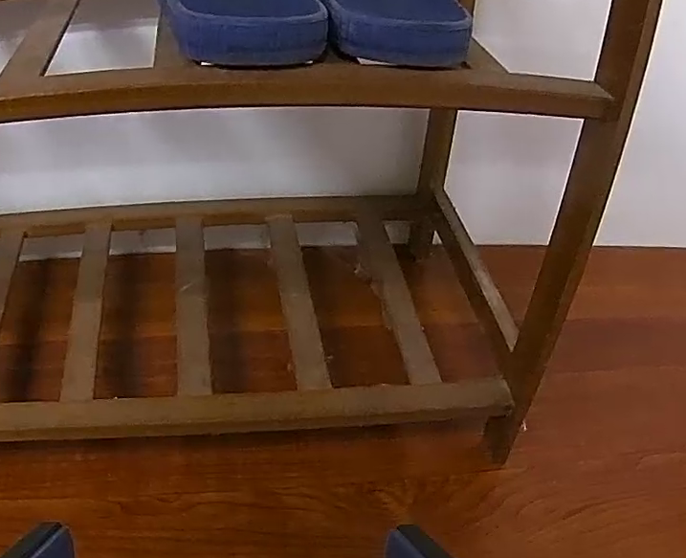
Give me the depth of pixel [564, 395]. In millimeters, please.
Looks like 506 mm.
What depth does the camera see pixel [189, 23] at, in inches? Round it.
It's about 11 in away.
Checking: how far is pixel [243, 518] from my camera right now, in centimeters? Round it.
Around 39 cm.
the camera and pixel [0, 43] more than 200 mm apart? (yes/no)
Yes.
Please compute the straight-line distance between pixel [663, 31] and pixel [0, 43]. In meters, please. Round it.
Looks like 0.52 m.
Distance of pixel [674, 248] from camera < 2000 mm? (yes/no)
Yes.
